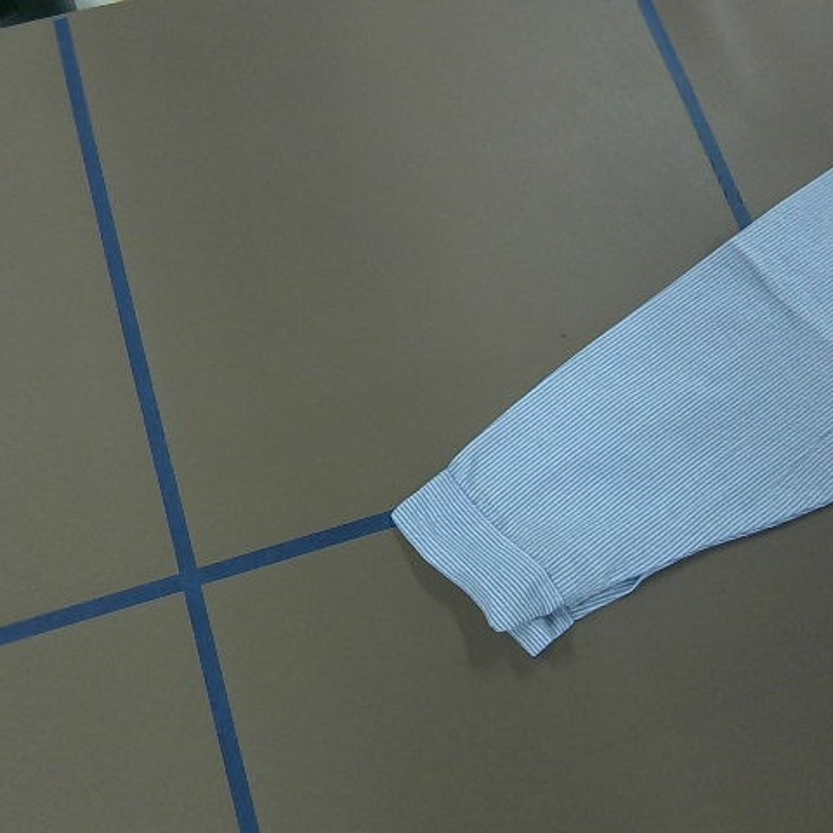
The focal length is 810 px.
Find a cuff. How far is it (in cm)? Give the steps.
Position in the image: (446, 528)
Edges: (415, 493), (555, 635)
Size in the image = sqrt((555 - 415)^2 + (635 - 493)^2) = 199 px
True size ≈ 11.3 cm
Distance = focal length * true size / size in the image = 810 * 11.3 / 199 = 46.0 cm
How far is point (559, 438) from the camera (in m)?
0.490
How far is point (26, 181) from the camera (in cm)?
52.1
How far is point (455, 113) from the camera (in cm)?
54.5
